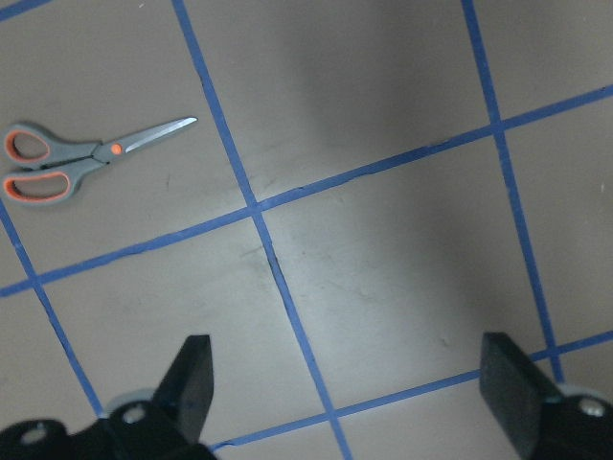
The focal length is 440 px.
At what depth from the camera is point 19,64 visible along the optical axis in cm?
40.6

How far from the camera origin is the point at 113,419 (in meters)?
0.093

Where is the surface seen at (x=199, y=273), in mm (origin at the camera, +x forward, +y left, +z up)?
(433, 108, -43)

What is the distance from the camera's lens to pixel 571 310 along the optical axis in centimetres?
43.0

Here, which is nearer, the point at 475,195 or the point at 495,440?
the point at 475,195

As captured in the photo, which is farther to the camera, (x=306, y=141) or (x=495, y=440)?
(x=495, y=440)

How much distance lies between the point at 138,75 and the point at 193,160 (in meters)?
0.091

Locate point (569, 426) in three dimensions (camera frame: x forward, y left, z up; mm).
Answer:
(92, -54, -41)

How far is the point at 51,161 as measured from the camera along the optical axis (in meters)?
0.417

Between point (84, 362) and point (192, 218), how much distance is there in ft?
0.622

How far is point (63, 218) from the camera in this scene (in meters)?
0.427

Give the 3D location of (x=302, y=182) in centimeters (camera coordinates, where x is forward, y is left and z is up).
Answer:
(41.8, 0.8, 4.4)

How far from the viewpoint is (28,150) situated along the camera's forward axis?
419 mm

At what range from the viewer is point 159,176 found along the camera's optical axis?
0.419 metres

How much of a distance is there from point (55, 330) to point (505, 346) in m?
0.456

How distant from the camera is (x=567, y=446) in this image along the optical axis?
8.9 cm

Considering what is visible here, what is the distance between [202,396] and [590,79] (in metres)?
0.436

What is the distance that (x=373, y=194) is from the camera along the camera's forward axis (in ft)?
1.370

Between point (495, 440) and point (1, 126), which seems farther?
point (495, 440)

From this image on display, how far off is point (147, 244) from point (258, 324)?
0.132 metres

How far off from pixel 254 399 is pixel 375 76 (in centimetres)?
33.7
